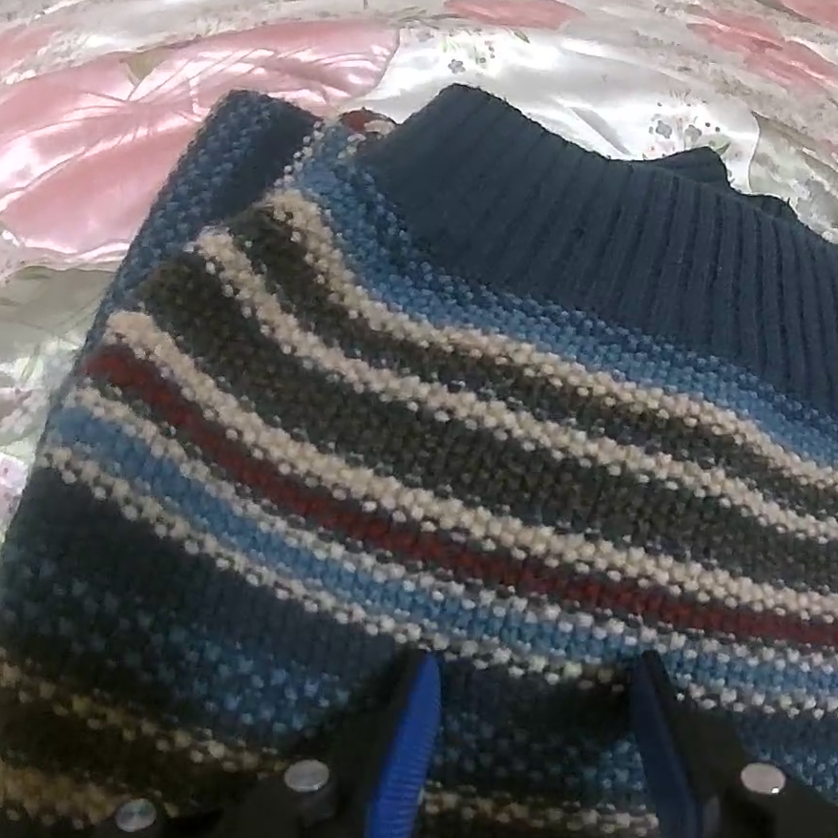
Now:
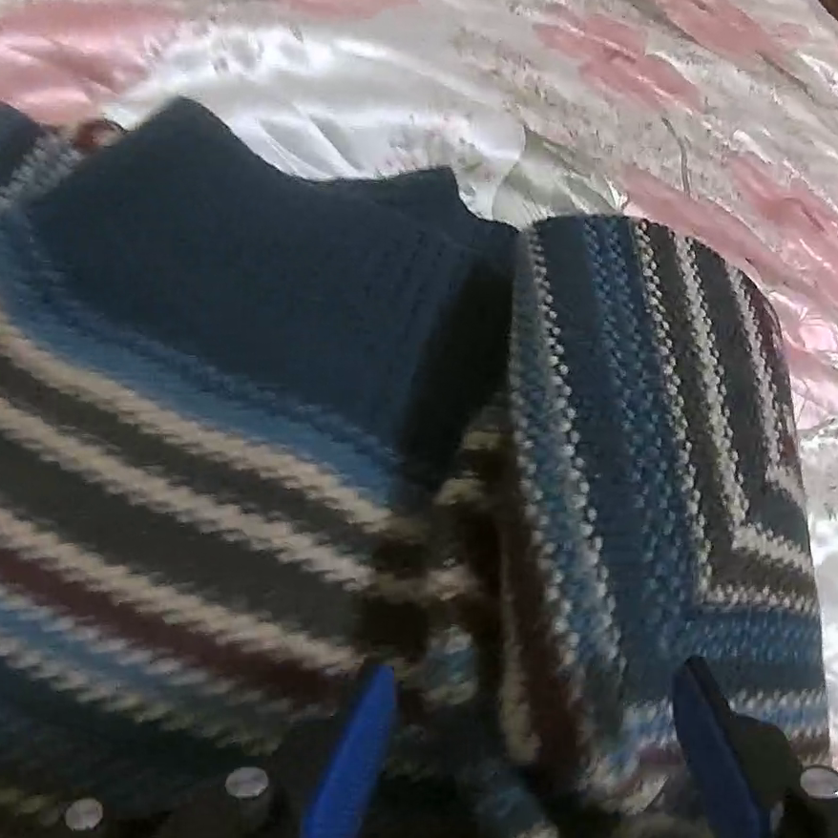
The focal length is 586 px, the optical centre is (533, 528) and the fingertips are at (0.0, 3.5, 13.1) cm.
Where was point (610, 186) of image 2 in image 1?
[836, 159]
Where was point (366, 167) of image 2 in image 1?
[632, 152]
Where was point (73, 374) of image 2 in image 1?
[446, 332]
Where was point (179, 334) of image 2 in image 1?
[550, 293]
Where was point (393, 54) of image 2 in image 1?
[613, 53]
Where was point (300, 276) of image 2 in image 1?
[644, 242]
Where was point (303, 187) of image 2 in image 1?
[610, 163]
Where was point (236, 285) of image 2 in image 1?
[592, 249]
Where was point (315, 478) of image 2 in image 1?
[736, 424]
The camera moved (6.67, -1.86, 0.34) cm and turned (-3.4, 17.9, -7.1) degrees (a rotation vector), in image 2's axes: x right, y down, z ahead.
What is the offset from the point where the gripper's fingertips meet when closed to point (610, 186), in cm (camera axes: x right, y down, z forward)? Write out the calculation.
In image 1: (836, 159)
Lens distortion: too large to triangulate
Depth ~ 26.0 cm
Right of the camera ~ 3.9 cm
Down from the camera ~ -17.4 cm
From the fingertips = (right, down, depth) - fingertips = (3.9, -17.4, 26.0) - (0.0, 3.5, 13.1) = (3.9, -20.9, 12.9) cm
Between the fingers? no
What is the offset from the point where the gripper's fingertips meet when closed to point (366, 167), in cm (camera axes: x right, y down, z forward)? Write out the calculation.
In image 1: (632, 152)
Lens distortion: too large to triangulate
Depth ~ 19.1 cm
Right of the camera ~ -6.6 cm
Down from the camera ~ -14.1 cm
From the fingertips = (right, down, depth) - fingertips = (-6.6, -14.1, 19.1) - (0.0, 3.5, 13.1) = (-6.6, -17.6, 6.0) cm
Between the fingers? no
